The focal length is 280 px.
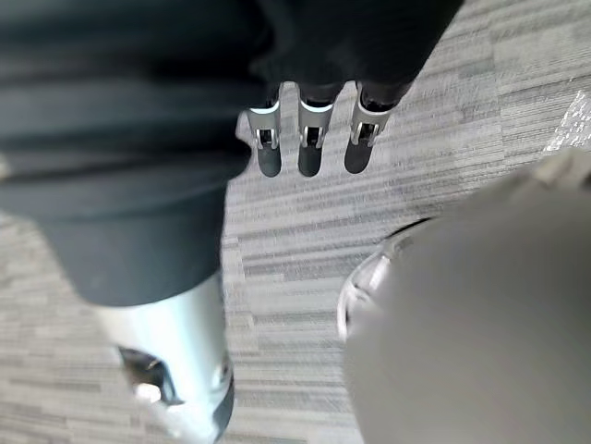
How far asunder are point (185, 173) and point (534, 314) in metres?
0.160

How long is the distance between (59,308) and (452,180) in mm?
1104

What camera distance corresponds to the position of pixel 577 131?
0.414 m

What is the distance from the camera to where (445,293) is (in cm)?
16.7

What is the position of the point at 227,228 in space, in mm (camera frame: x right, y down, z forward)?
(-135, -11, 620)

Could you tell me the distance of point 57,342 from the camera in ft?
2.911

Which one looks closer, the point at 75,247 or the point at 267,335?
the point at 75,247

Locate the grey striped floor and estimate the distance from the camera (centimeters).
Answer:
(489, 140), 44.8 centimeters

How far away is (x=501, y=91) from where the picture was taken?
433 mm

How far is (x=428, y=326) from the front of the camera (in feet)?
0.549

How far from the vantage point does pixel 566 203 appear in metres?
0.147

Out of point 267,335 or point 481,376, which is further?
point 267,335

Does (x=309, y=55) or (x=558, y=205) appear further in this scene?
(x=558, y=205)

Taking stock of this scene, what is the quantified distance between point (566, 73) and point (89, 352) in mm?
1268

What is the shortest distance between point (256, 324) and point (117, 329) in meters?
0.592

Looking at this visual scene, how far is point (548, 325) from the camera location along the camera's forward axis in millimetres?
122

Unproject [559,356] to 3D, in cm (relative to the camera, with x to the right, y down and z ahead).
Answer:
(11.4, 5.2, 11.5)

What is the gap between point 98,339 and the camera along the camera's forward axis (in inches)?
32.53
